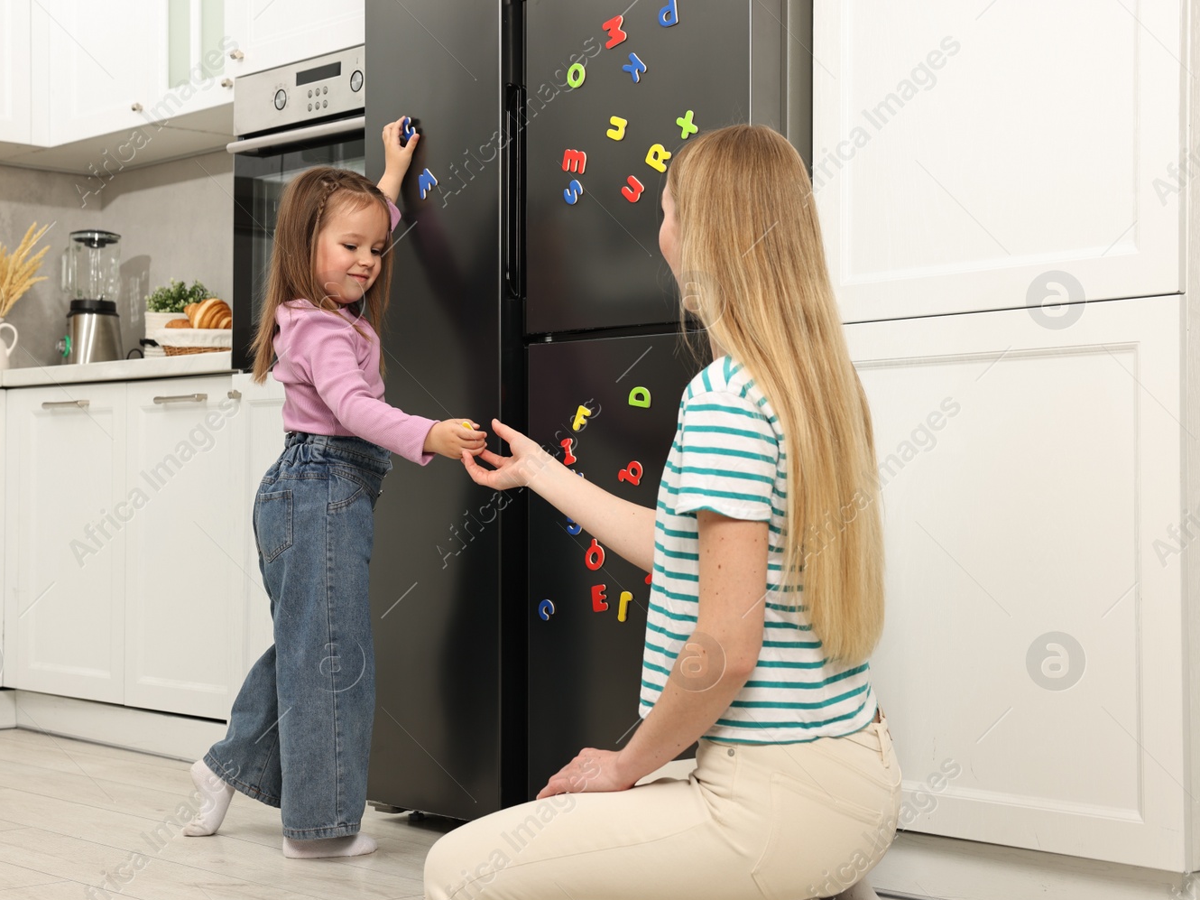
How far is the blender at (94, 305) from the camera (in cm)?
392.4
